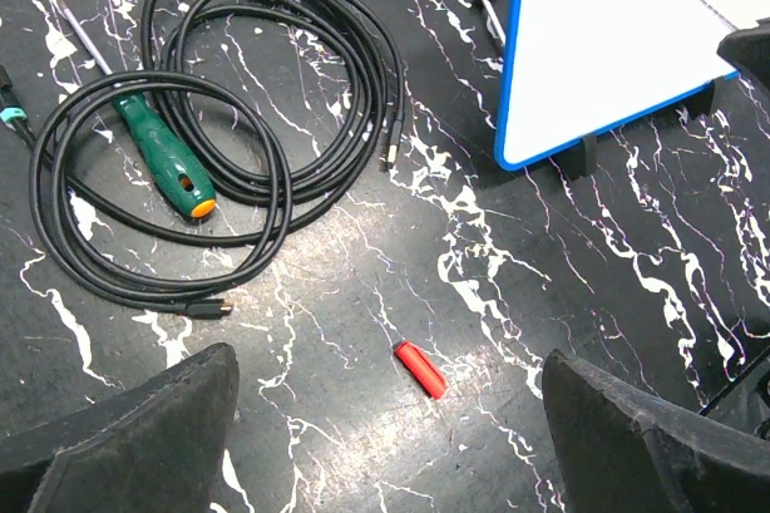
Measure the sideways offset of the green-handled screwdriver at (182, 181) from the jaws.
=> left: 122mm
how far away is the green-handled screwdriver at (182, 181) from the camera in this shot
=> 314mm
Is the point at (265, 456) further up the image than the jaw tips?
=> no
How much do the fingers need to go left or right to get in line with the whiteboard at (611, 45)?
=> right: 143mm
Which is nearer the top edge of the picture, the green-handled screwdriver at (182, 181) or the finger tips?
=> the green-handled screwdriver at (182, 181)
